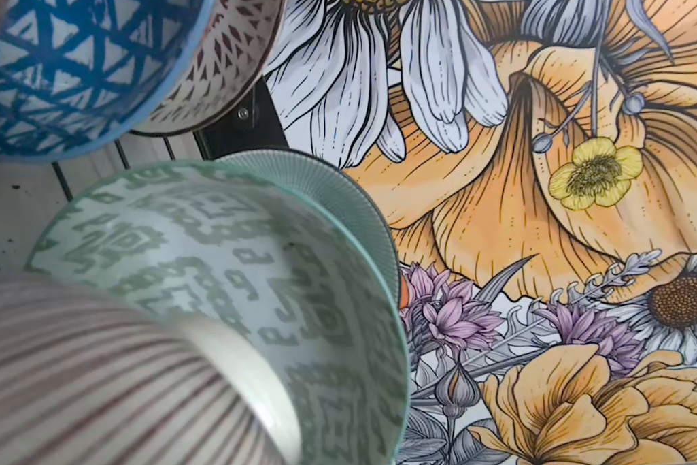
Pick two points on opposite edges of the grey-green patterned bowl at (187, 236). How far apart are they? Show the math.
Real size ≈ 10.3 cm
Edges: (105, 180), (402, 427)
Apparent size = √((402 - 105)² + (427 - 180)²) = 386 px
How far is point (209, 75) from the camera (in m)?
0.178
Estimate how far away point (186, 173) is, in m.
0.124
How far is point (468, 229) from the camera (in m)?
0.418
